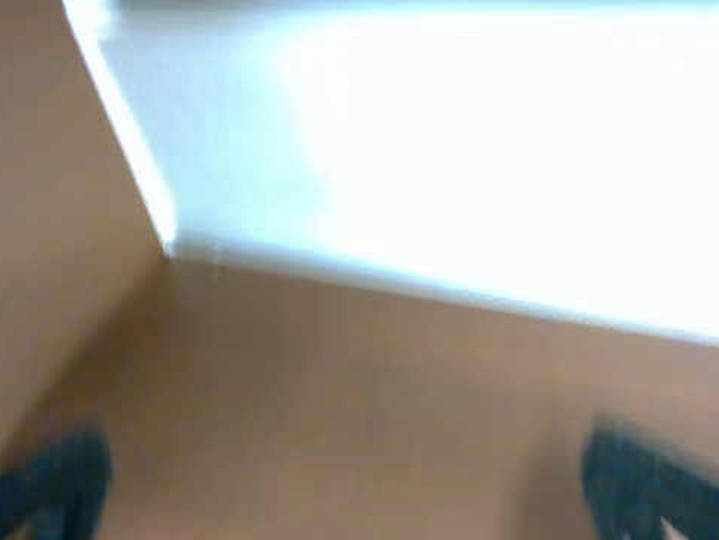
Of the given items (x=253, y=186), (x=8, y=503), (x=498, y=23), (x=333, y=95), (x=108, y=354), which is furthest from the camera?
(x=253, y=186)

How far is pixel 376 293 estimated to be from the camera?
28.11 inches

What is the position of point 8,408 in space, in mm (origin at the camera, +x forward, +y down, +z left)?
(589, 172, 436)

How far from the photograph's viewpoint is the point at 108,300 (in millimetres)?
727

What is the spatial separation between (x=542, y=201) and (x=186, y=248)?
562 mm

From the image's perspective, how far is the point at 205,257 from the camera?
797mm

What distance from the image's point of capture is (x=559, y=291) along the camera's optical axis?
69.4 centimetres

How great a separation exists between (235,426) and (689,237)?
1.934 feet

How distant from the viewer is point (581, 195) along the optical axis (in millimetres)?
592

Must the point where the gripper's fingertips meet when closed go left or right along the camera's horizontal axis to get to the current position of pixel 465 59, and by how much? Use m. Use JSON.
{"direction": "right", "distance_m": 0.115}

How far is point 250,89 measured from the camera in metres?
0.62

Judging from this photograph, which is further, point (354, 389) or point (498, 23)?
point (354, 389)

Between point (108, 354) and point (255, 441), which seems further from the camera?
point (108, 354)

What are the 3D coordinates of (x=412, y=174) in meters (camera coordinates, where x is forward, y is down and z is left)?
(0.642, -0.125, -0.070)

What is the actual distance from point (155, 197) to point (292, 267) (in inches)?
10.32

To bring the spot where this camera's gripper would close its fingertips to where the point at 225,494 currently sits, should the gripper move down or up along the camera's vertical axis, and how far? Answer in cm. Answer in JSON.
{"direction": "down", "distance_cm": 20.7}

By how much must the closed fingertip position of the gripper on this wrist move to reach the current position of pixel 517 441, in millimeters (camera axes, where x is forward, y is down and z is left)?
(445, 156, -178)

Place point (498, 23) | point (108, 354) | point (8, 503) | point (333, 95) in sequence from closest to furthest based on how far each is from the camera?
point (8, 503)
point (498, 23)
point (333, 95)
point (108, 354)

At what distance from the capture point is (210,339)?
67.1cm

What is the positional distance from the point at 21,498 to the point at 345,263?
0.70 m

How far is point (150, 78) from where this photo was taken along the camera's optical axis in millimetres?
655

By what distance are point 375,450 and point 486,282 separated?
11.91 inches

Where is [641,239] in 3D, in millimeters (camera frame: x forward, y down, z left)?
(609, -38, -352)

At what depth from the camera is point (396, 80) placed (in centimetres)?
55.8

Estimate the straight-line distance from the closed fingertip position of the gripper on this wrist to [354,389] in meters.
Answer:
0.52

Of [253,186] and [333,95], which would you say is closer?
[333,95]

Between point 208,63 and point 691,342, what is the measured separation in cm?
70.7
